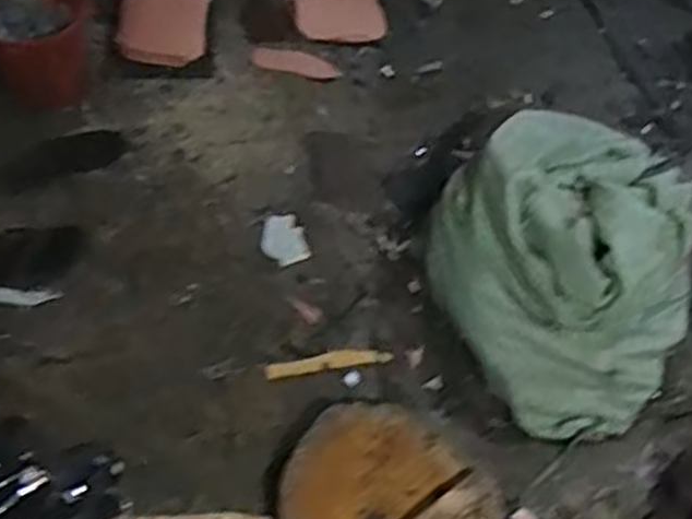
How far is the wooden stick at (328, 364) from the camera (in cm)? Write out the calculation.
Edges: (263, 373), (391, 353)
True size ≈ 25.2 cm
Apparent size = sqrt((391 - 263)^2 + (373 - 353)^2) = 130 px
Focal length ≈ 830 px
Depth = focal length * true size / apparent size = 830 * 25.2 / 130 = 160.9 cm
